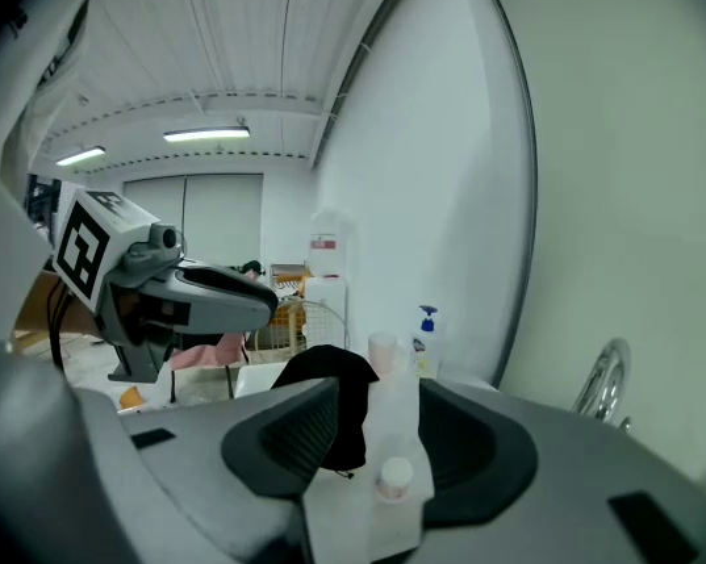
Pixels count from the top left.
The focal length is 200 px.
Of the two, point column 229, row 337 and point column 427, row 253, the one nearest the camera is point column 427, row 253.
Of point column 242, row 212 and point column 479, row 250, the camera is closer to point column 479, row 250.
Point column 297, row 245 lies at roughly 3.61 metres from the camera.
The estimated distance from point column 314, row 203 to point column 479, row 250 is 3.33 metres.
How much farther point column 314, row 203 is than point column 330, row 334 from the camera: 1.87 metres.
